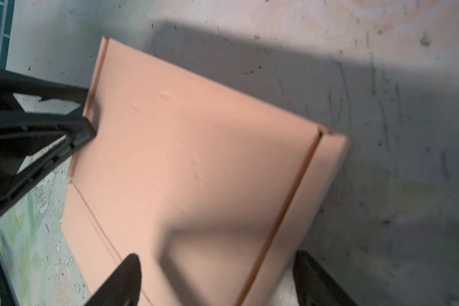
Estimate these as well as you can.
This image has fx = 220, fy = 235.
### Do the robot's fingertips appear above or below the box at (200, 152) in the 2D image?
Below.

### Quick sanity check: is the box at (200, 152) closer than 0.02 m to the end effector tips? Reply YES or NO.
NO.

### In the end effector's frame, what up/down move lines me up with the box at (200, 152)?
0.038 m up.

